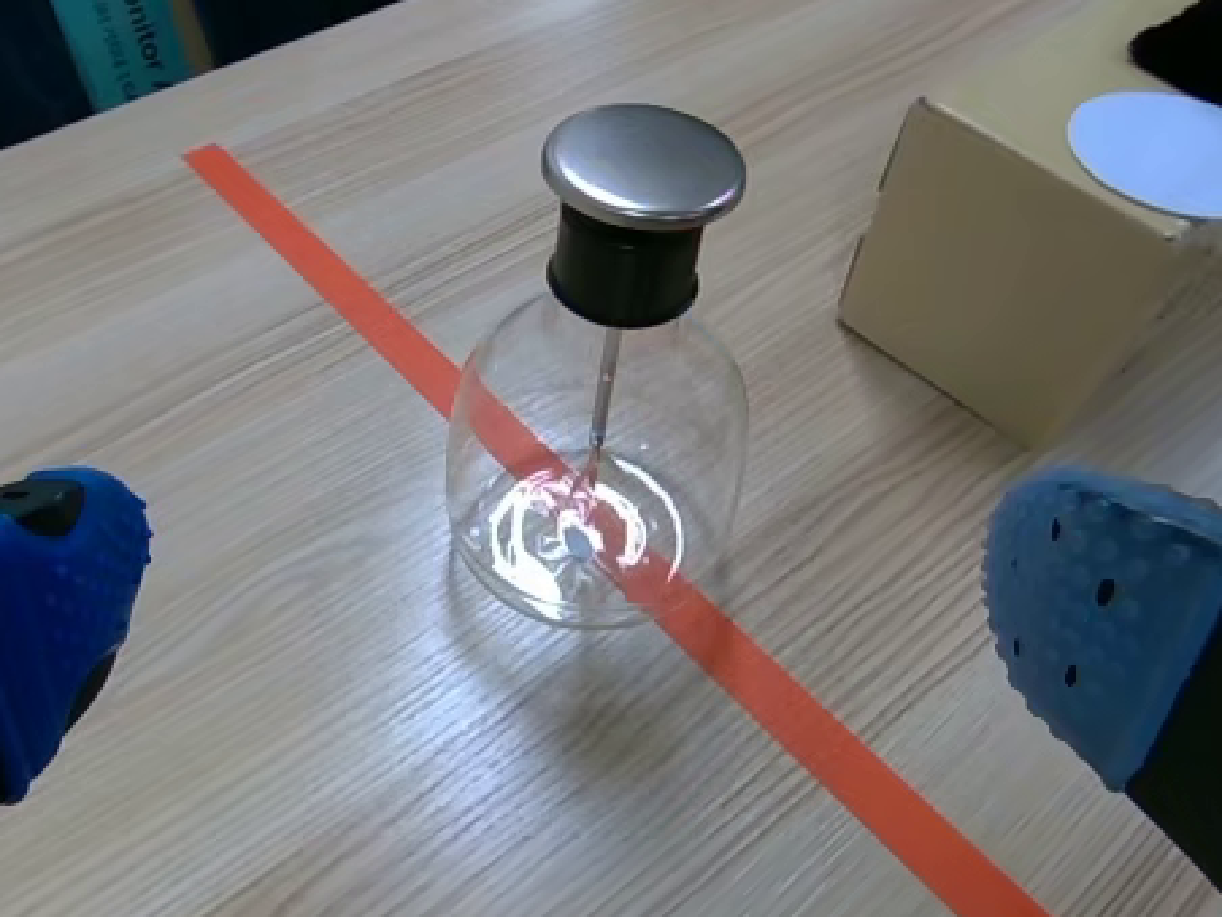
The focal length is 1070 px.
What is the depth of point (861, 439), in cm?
40.3
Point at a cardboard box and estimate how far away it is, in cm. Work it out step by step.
Pixel: (1007, 279)
Endpoints: (941, 87), (1190, 255)
Size in the image = √((1190 - 941)² + (255 - 87)²) = 300 px
Physical size ≈ 9.7 cm
Depth = focal length × physical size / size in the image = 1070 × 9.7 / 300 = 34.6 cm
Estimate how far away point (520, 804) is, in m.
0.31
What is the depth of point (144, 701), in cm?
33.5
